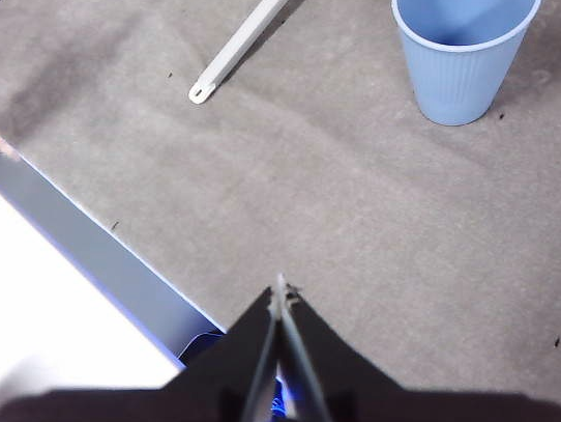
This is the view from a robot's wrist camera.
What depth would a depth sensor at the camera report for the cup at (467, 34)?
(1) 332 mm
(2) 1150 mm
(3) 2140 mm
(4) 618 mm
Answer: (1)
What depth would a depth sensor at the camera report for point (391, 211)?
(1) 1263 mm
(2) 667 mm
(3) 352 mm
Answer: (3)
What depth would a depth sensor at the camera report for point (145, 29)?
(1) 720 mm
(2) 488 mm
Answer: (2)
